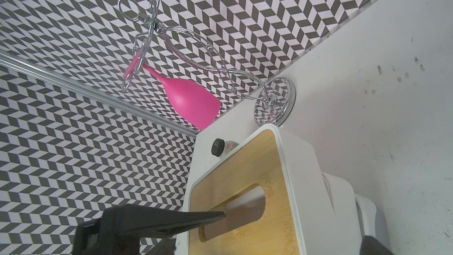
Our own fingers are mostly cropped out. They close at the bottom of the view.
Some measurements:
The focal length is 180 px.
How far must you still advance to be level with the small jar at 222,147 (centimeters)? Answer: ~36.1 cm
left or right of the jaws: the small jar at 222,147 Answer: left
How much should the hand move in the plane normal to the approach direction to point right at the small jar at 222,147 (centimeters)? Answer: 8.8 cm to the left, 14.1 cm down
